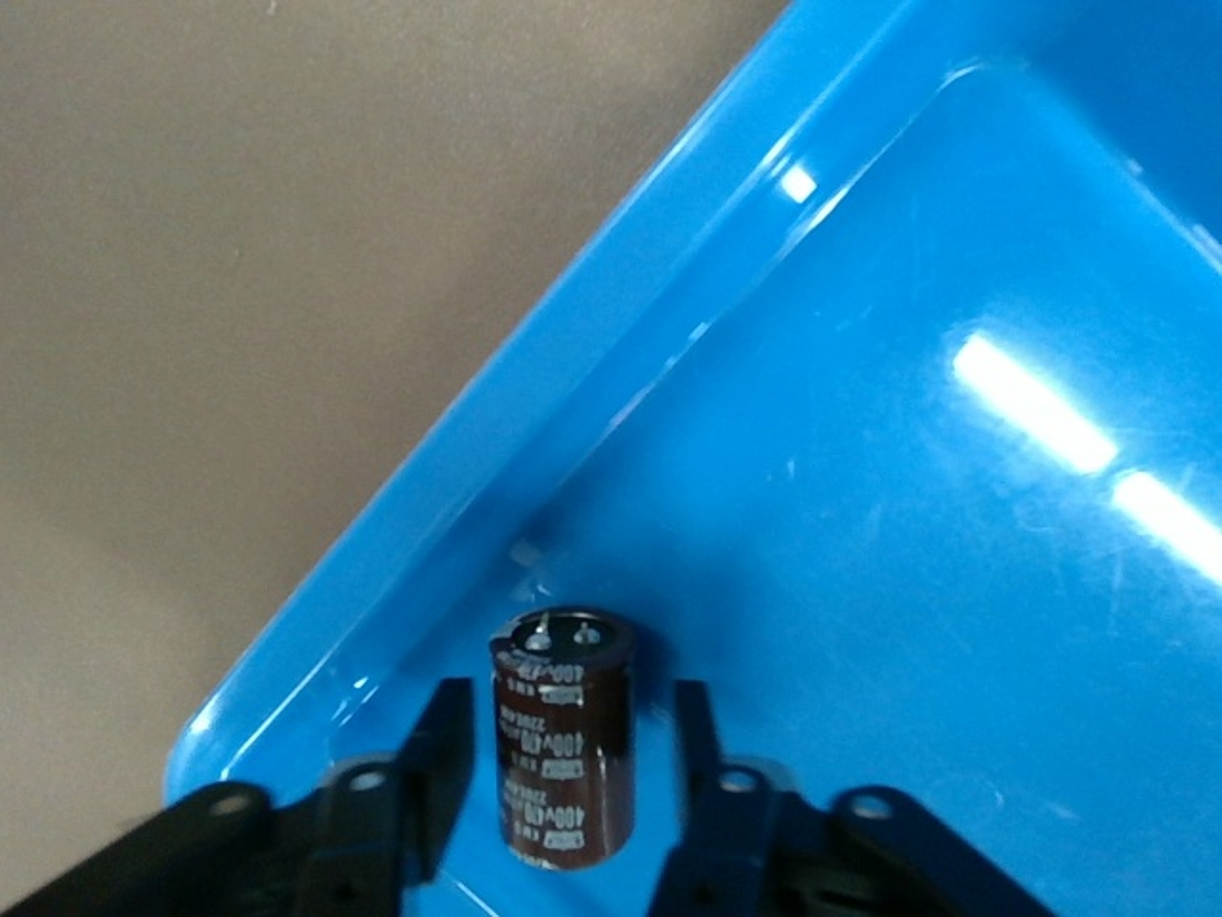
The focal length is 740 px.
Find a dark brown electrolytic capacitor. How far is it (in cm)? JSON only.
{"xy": [564, 746], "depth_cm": 12.7}
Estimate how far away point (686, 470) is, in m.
0.15
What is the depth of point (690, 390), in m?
0.15
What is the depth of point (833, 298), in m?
0.14
